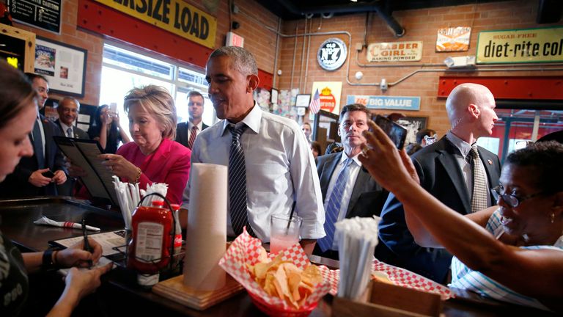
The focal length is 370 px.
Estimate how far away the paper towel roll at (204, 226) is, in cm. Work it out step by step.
Endpoints: (207, 163), (204, 291)
Actual size ≈ 37.3 cm
Size in the image = √((207 - 204)² + (291 - 163)²) = 128 px
Depth = focal length · actual size / size in the image = 370 · 37.3 / 128 = 107.8 cm
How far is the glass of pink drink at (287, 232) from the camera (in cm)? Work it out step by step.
Endpoints: (276, 214), (276, 254)
Actual size ≈ 13.9 cm
Size in the image = 254 - 214 = 40 px
Depth = focal length · actual size / size in the image = 370 · 13.9 / 40 = 128.6 cm
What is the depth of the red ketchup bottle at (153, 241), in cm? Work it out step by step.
Endpoints: (155, 200), (149, 273)
Actual size ≈ 21.8 cm
Size in the image = √((155 - 149)² + (273 - 200)²) = 73 px
Depth = focal length · actual size / size in the image = 370 · 21.8 / 73 = 110.5 cm
